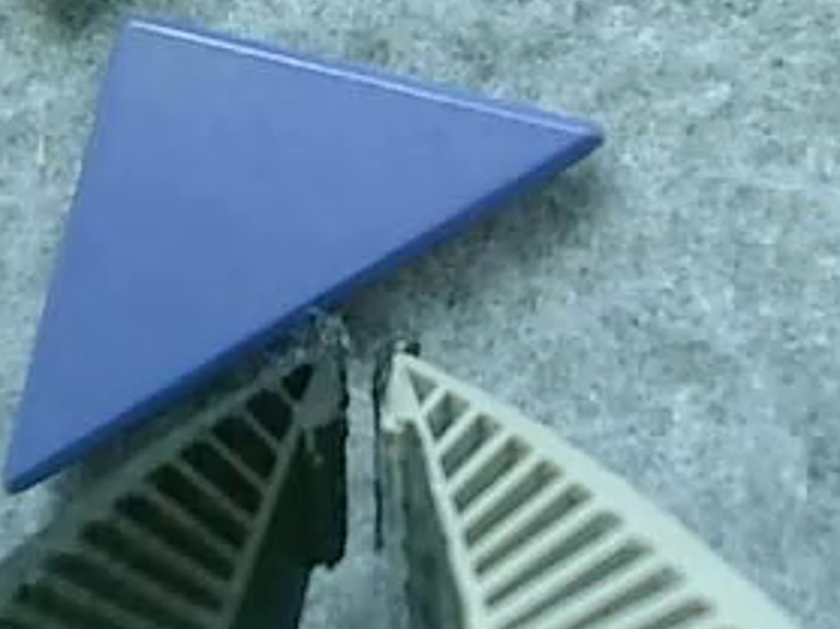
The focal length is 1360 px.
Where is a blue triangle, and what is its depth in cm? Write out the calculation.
Pixel: (257, 179)
Opposite edges: (132, 21), (304, 311)
Size in the image = √((304 − 132)² + (311 − 21)²) = 337 px
True size ≈ 3.2 cm
Distance from the camera = focal length × true size ÷ size in the image = 1360 × 3.2 ÷ 337 = 12.9 cm
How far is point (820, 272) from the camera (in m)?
0.131
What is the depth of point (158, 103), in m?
0.129
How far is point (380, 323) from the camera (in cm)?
13.5
